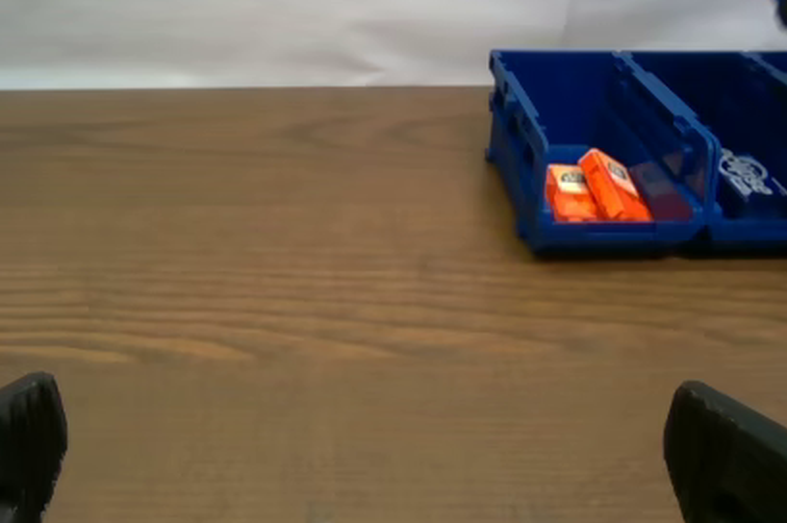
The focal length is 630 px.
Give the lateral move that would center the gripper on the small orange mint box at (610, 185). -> Right by 15 centimetres
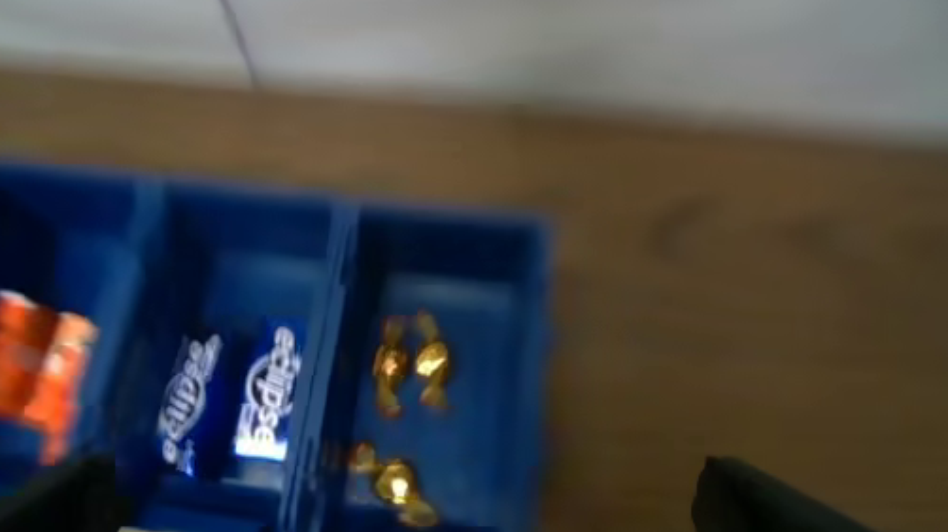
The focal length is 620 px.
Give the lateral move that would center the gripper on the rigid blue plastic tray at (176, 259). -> Left by 13 centimetres
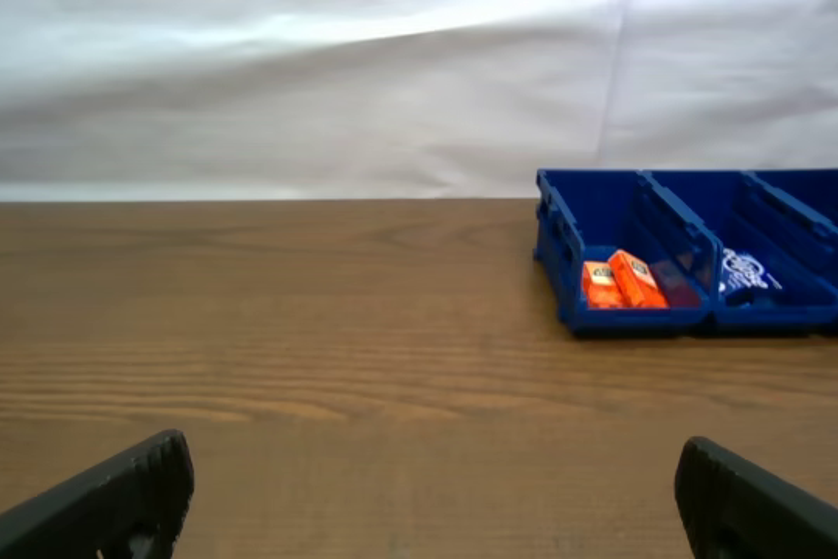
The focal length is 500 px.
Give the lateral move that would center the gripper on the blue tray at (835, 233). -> Right by 28 centimetres
